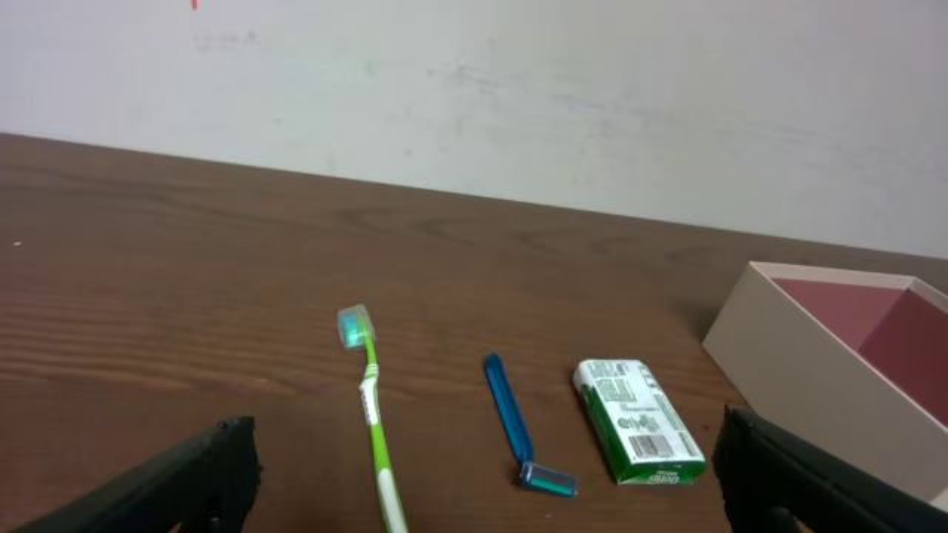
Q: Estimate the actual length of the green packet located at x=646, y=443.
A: 88 mm
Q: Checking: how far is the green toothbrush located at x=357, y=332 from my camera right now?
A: 345 mm
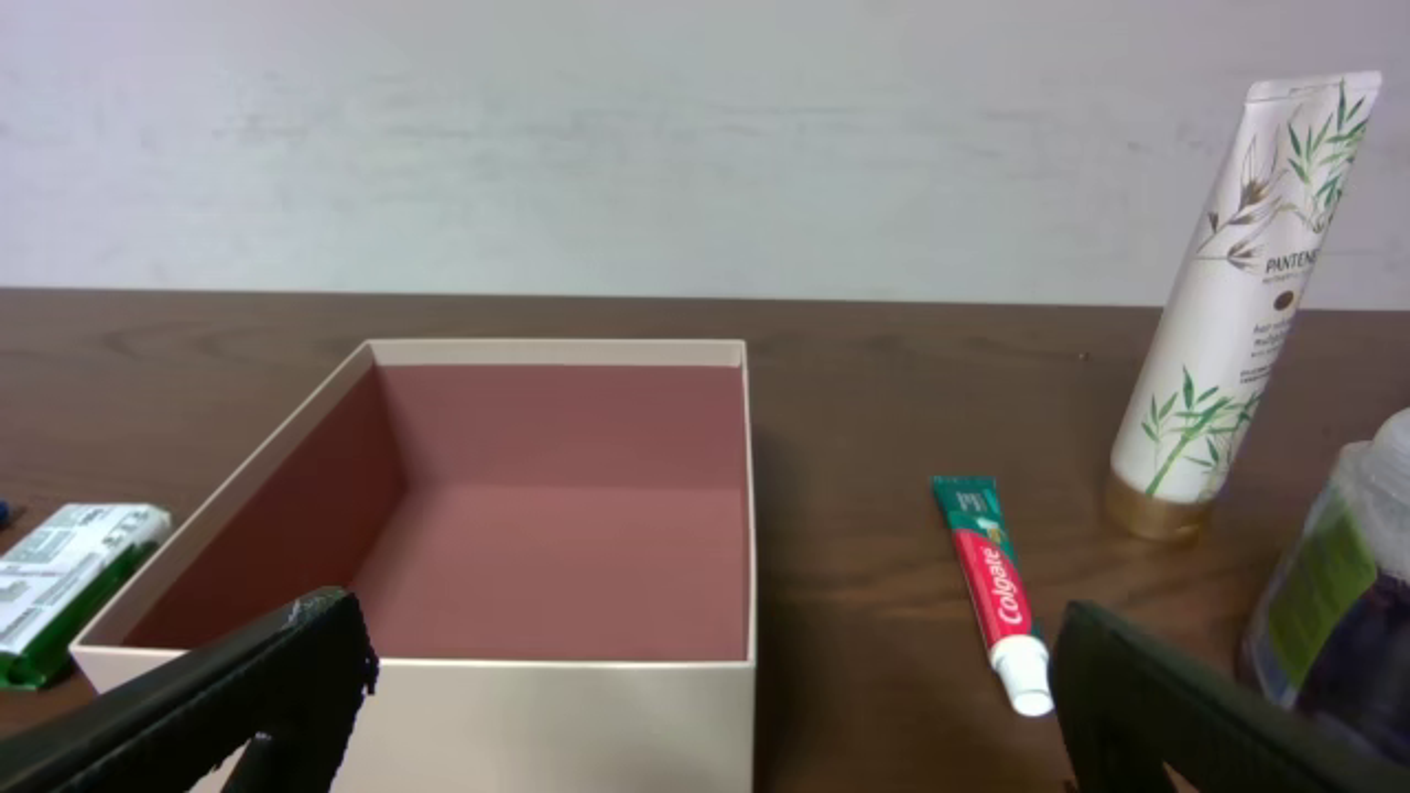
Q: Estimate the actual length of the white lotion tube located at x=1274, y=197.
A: 209 mm
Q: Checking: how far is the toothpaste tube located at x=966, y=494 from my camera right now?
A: 371 mm
